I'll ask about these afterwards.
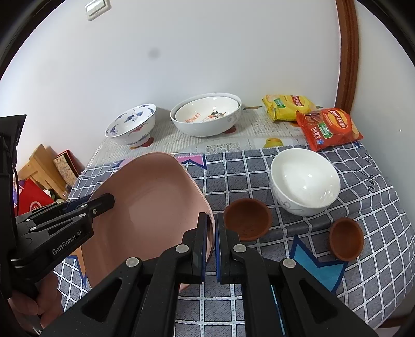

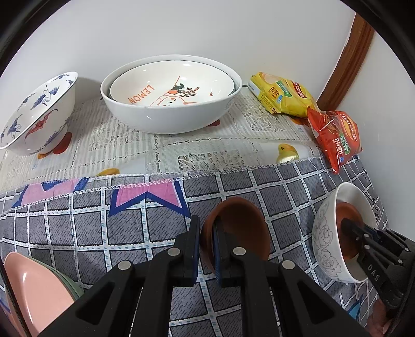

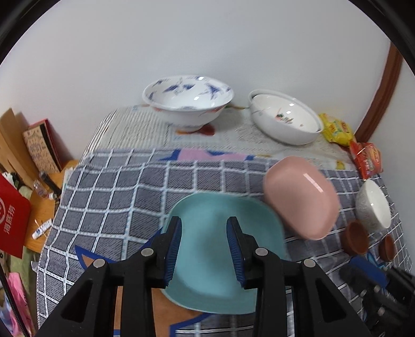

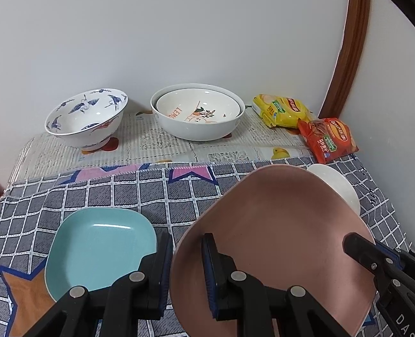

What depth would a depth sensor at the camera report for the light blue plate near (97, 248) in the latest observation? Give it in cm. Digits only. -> 21.0
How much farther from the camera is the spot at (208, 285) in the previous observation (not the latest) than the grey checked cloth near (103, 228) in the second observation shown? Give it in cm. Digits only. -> 2.6
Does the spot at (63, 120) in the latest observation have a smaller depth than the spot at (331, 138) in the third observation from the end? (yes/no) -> no
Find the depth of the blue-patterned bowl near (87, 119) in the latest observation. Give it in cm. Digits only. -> 38.8
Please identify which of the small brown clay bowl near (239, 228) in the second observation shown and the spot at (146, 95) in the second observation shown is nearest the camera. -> small brown clay bowl near (239, 228) in the second observation shown
